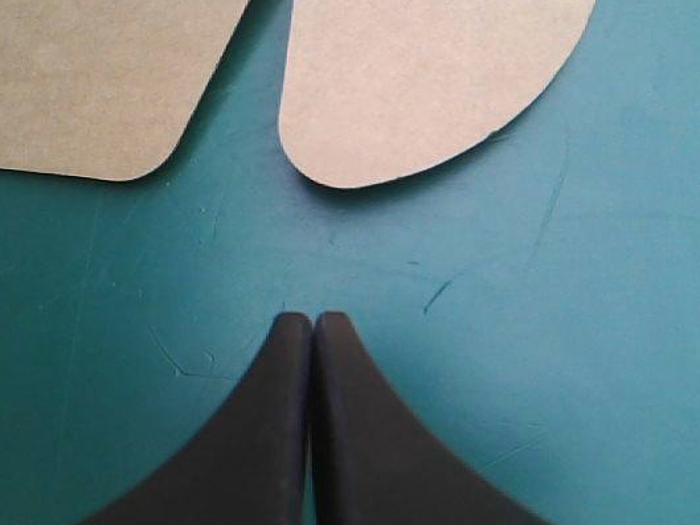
lateral correction for the teal-green cover located at (43,339): left
distance from camera to the teal-green cover located at (43,339): 205 mm
